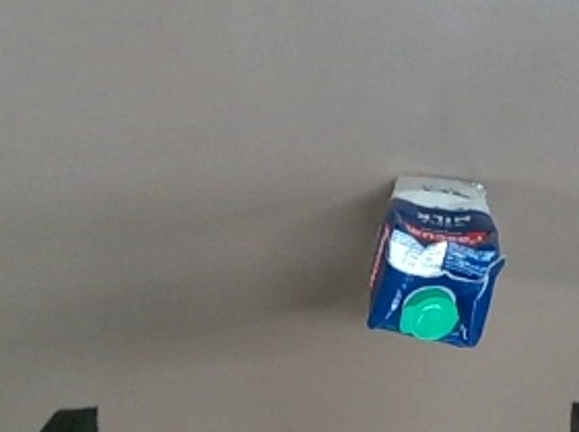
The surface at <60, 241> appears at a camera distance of 28 inches.
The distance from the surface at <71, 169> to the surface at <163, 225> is 4 inches.
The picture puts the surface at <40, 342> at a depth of 28 inches.
